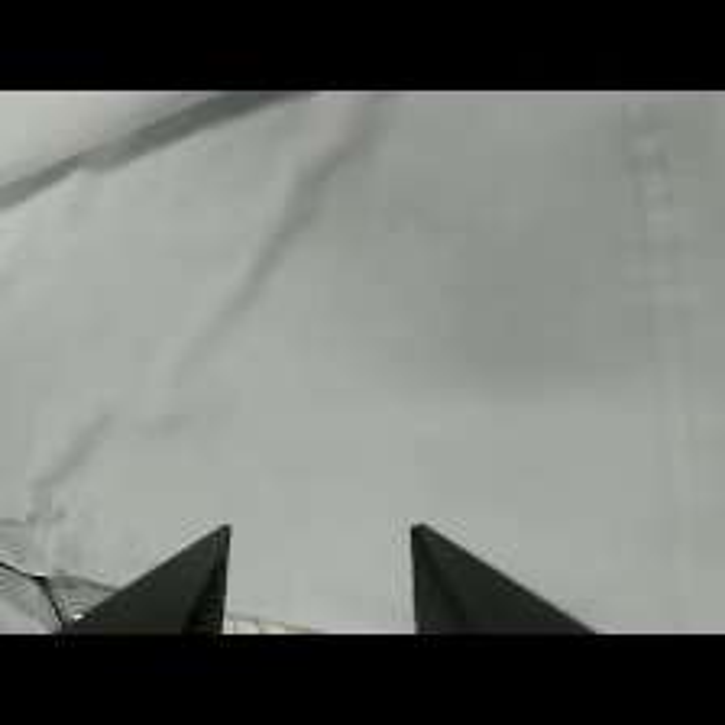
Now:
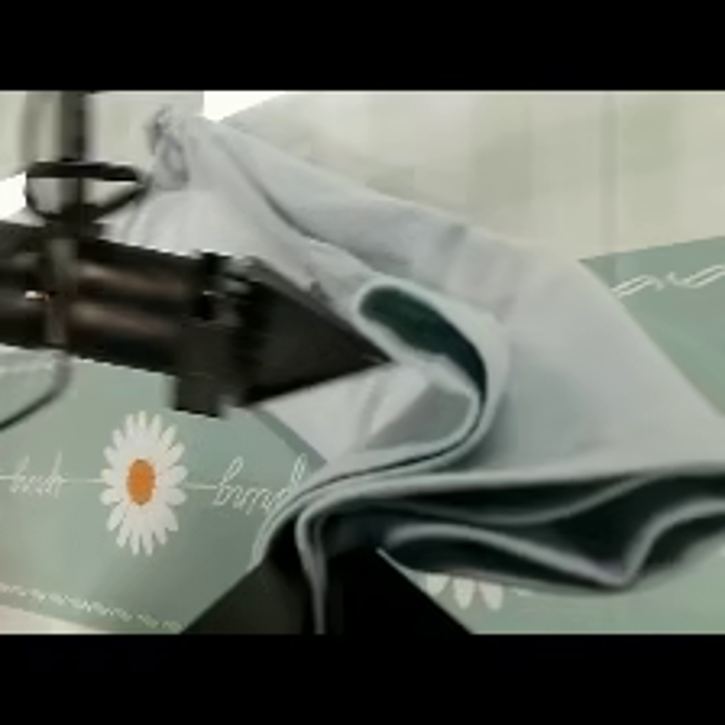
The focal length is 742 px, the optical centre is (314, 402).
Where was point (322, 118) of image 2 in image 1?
out of view
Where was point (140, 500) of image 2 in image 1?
out of view
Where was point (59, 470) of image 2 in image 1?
out of view
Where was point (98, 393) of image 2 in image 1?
out of view
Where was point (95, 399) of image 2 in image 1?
out of view
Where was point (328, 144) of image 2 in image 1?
out of view
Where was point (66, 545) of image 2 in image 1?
out of view
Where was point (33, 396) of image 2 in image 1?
out of view
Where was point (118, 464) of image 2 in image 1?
out of view
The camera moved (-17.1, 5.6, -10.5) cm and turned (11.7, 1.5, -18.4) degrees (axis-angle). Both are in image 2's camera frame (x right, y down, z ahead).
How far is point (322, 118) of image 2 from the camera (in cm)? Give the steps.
Same point in image 1: out of view, so can't triangulate
Estimated depth ≈ 55.1 cm
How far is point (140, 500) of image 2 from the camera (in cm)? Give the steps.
Same point in image 1: out of view, so can't triangulate
Estimated depth ≈ 64.3 cm
